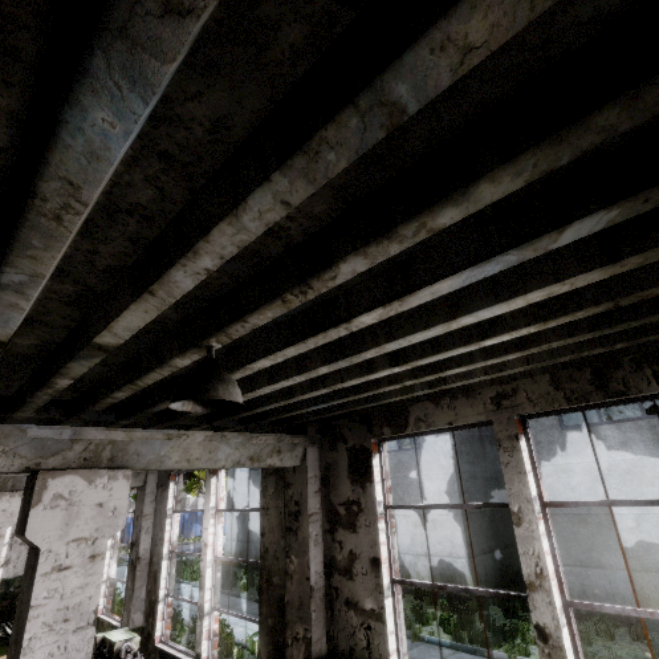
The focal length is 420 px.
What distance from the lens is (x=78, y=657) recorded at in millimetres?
3963

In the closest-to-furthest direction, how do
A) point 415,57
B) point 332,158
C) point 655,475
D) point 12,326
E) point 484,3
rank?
point 484,3, point 415,57, point 332,158, point 12,326, point 655,475

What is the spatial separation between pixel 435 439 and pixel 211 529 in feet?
33.8

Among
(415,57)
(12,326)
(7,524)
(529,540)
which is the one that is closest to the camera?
(415,57)

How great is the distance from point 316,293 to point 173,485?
30.7ft

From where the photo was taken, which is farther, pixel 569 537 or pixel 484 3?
pixel 569 537

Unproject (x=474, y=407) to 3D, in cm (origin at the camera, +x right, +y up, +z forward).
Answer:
(156, -82, 460)

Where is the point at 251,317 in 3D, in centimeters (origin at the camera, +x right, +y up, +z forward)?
(-42, 7, 232)

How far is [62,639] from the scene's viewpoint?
154 inches

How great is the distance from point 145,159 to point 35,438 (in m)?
3.84

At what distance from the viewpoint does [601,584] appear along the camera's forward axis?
38.6 feet

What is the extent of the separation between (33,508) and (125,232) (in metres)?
3.48

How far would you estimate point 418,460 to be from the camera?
1687cm

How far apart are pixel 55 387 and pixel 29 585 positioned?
1.89 meters

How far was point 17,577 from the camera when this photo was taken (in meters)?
17.8

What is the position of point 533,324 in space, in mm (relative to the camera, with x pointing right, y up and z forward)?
(1308, 42, 2677)

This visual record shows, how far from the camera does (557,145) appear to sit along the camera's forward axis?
118 centimetres

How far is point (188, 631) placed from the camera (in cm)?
1372

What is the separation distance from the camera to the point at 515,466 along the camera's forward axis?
417 centimetres

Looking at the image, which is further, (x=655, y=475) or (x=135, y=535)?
(x=655, y=475)

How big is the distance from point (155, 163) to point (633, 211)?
1729mm

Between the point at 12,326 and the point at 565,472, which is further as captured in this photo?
the point at 565,472

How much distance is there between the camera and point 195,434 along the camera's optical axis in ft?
16.8
